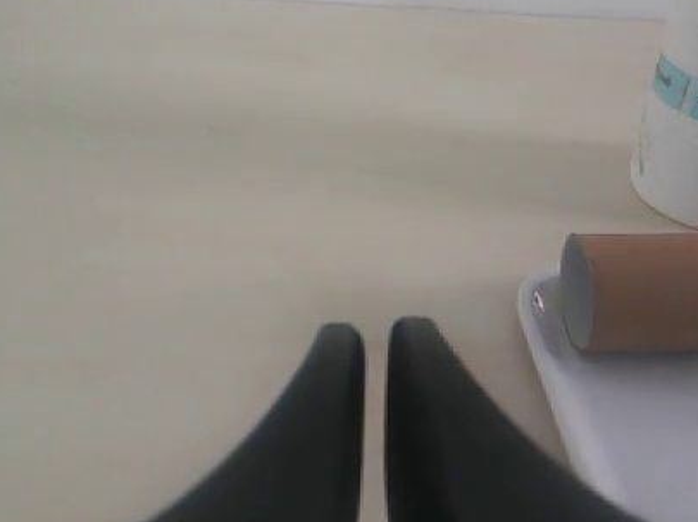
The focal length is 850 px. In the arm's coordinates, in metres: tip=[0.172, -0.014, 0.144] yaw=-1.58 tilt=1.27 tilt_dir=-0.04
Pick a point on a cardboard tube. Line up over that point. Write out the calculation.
Cardboard tube: at (673, 292)
Going straight down, the gripper lands: below the image
Error right in the image ≈ 0.119 m
Error up in the image ≈ 0.153 m
Image right, in the arm's axes = (cos(yaw), sin(yaw)) = (cos(-1.58), sin(-1.58)) = (-0.009, -1.000)
Image up, in the arm's axes = (-sin(yaw), cos(yaw)) = (1.000, -0.009)
Move = error right × image right + error up × image up = 0.119 × (-0.009, -1.000) + 0.153 × (1.000, -0.009) = (0.152, -0.120) m
Goal = tip + move = (0.172, -0.014) + (0.152, -0.120) = (0.324, -0.134) m
Length of the move = √(0.152² + (-0.120)²) = 0.194 m
Lined up before moving (within 0.02 m)? 0.194 ≥ 0.02, so no
